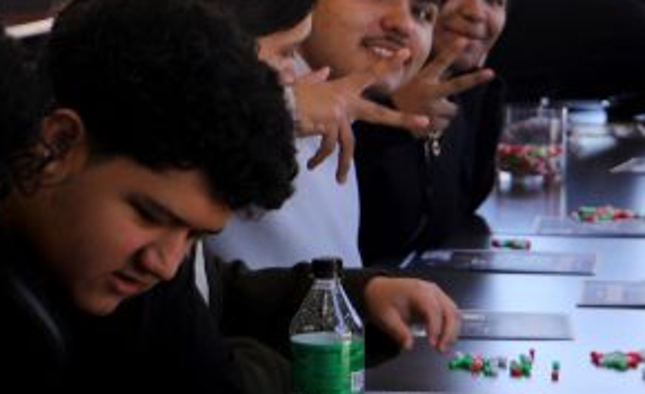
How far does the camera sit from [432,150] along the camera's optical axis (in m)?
3.53

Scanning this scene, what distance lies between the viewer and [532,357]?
2.56m

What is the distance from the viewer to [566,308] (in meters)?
2.90

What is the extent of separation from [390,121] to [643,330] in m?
0.42

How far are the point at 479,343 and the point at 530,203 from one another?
140 centimetres

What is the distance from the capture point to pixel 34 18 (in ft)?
22.2

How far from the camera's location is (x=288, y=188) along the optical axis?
186cm

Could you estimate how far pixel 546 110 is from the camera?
14.7 feet

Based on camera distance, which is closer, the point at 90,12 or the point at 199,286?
the point at 90,12

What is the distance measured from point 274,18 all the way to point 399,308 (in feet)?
1.24

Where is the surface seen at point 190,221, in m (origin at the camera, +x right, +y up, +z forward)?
(-0.11, -0.02, 1.82)

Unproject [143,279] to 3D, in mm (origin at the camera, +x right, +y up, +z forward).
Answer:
(-152, -70, 1850)

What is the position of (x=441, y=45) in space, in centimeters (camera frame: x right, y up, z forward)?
(23, 29, 414)

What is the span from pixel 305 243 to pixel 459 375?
1.52 ft

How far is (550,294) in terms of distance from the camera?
3.01 m

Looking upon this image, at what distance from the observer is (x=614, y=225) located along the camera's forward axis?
367cm

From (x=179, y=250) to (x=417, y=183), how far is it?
1.62 meters

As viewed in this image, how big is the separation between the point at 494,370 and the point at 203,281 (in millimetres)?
362

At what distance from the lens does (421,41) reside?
10.8ft
